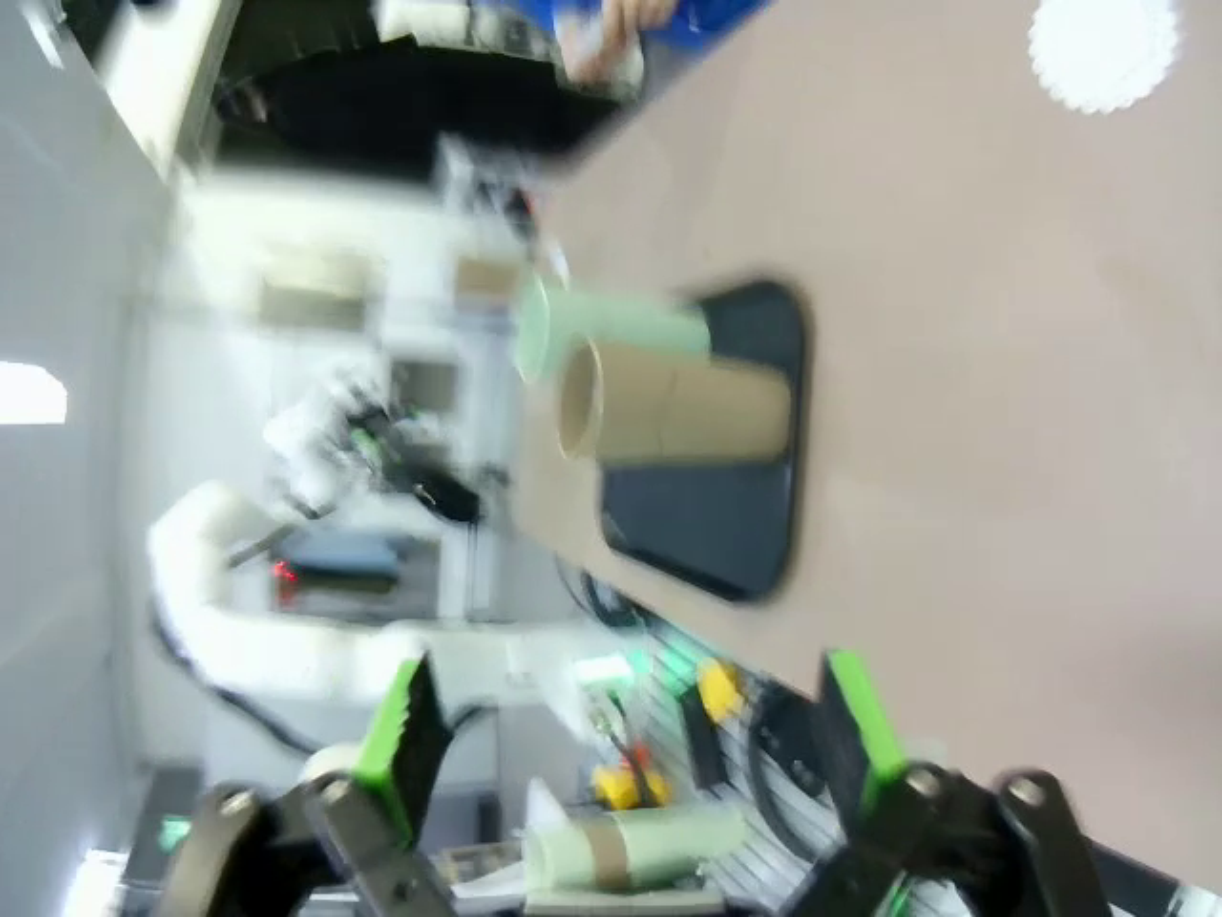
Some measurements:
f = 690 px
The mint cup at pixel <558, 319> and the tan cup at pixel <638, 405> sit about six inches from each other.
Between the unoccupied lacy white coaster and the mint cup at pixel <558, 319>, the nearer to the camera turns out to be the unoccupied lacy white coaster.
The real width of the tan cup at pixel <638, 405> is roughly three inches.
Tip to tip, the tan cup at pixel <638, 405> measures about six inches.
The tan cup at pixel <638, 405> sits seventeen inches from the camera.
